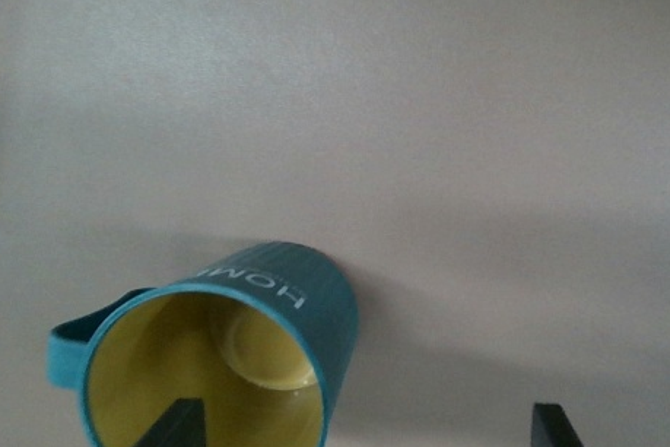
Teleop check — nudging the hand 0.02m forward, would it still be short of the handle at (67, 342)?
yep
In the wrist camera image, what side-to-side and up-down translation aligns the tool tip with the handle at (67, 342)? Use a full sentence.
You point straight at the handle at (67, 342) after moving 0.110m to the left and 0.009m up.
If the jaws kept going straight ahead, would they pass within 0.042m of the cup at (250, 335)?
nope
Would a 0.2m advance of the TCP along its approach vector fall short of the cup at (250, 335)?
nope
